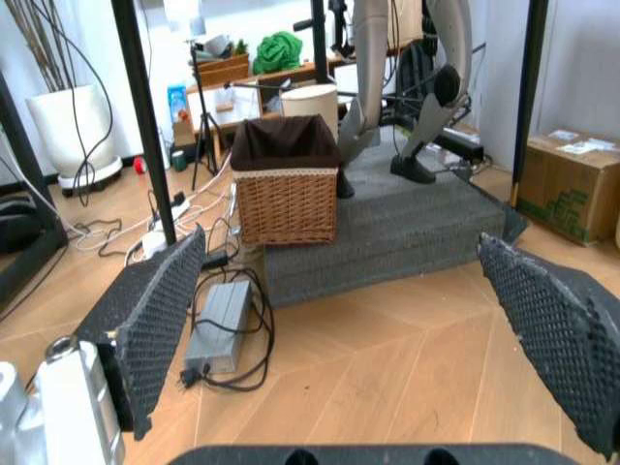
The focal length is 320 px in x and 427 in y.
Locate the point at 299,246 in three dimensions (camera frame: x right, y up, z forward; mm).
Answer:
(-24, -38, 995)

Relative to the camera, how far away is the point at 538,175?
1094 millimetres

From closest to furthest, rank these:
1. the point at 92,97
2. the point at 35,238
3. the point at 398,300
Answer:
the point at 398,300
the point at 35,238
the point at 92,97

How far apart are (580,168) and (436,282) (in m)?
0.518

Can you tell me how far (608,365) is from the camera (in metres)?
0.074

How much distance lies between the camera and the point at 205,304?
95.4 centimetres

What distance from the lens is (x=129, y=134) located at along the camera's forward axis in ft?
7.931

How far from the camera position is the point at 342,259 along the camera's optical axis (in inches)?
37.63

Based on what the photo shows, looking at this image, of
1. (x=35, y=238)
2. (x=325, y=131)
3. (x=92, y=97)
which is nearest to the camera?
(x=325, y=131)

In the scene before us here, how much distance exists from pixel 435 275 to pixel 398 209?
8.25 inches

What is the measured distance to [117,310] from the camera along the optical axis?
0.247ft

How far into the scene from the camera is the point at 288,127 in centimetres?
125.7

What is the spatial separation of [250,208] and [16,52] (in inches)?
95.63

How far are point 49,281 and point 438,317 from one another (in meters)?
1.515

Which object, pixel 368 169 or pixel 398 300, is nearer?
pixel 398 300

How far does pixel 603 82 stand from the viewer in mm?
1036

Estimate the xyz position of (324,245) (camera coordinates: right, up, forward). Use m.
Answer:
(0.053, -0.035, 0.979)

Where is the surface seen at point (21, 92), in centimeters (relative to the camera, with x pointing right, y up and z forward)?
(-208.9, 75.1, 226.0)

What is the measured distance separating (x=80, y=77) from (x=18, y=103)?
491 mm

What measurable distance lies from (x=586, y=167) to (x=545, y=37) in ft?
1.587

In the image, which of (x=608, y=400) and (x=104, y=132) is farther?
(x=104, y=132)

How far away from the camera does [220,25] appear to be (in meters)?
2.323

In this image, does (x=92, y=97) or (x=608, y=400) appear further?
(x=92, y=97)
